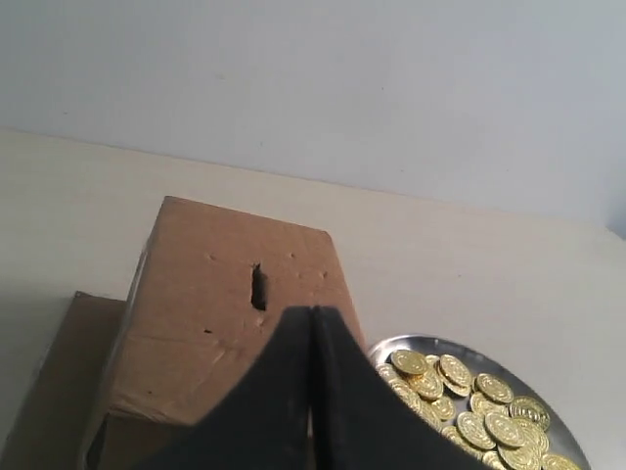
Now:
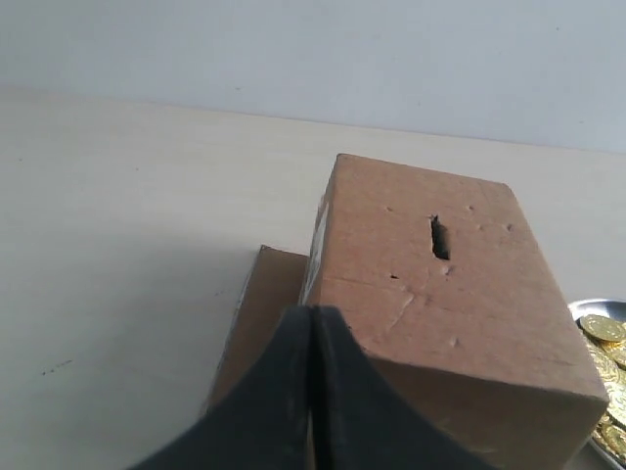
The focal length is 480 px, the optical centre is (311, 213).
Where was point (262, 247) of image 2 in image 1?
[77, 293]
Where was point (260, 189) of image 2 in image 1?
[82, 227]
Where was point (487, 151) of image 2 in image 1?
[323, 193]
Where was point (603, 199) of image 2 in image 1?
[416, 241]
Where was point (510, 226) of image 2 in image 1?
[325, 274]
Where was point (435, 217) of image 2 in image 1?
[257, 266]
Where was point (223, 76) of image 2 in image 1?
[47, 99]
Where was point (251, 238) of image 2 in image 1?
[70, 283]
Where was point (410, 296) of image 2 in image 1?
[221, 351]
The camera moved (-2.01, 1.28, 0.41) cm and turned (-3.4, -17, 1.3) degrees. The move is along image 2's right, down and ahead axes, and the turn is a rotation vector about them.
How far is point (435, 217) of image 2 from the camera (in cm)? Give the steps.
Match in image 1: (257, 266)
Lens distortion: small
With the camera's turn undone = (257, 266) rotated by (3.4, 17, -1.3) degrees = (402, 237)
Parallax in x = 402 − 435 = -33 px
Pixels from centre = 402 − 311 = 91 px
Depth = (focal length × move right − pixels from centre × move ahead) / parallax = (480 × (-2.01) − 91 × 0.41) / (-33) = (-964.8 − 37.31) / (-33) = -1002.11 / (-33) = 30.4 cm
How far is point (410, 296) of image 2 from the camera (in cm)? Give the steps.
Match in image 1: (221, 351)
Lens distortion: small
With the camera's turn undone = (221, 351) rotated by (3.4, 17, -1.3) degrees = (368, 320)
Parallax in x = 368 − 410 = -42 px
Pixels from centre = 368 − 311 = 57 px
Depth = (focal length × move right − pixels from centre × move ahead) / parallax = (480 × (-2.01) − 57 × 0.41) / (-42) = (-964.8 − 23.37) / (-42) = -988.17 / (-42) = 23.5 cm
